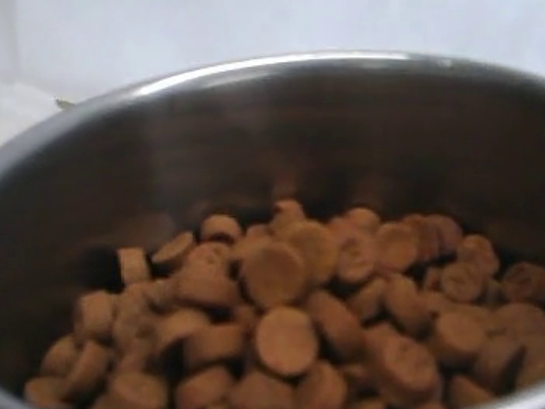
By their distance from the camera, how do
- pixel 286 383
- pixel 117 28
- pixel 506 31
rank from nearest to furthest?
pixel 286 383 → pixel 506 31 → pixel 117 28

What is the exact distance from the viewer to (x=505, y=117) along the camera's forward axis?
0.117 m

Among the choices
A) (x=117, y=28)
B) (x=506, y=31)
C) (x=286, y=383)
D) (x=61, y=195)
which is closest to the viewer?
(x=286, y=383)

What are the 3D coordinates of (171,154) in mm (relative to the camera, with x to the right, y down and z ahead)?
(-17, -8, 127)

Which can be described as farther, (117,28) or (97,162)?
(117,28)

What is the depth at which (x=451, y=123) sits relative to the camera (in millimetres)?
124

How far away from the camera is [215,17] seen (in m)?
0.436

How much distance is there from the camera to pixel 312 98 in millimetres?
128

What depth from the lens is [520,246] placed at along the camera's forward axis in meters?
0.120

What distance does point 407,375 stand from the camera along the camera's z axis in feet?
0.292

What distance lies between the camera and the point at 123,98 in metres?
0.123

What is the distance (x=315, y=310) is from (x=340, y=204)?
1.50 inches

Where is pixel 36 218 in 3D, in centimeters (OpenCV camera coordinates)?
(-3.5, 0.2, 11.4)

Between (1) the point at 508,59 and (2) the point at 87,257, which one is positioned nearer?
(2) the point at 87,257

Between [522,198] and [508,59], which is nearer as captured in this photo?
[522,198]

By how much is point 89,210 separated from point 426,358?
5.8 centimetres

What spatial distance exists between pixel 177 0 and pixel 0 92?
187 mm

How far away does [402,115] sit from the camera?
0.127 meters

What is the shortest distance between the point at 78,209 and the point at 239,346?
0.040m

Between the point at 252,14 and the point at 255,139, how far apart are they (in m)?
0.314

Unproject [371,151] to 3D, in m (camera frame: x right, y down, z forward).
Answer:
(0.017, -0.009, 0.130)

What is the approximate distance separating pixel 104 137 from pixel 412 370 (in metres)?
0.061

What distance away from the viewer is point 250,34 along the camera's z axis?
438 mm
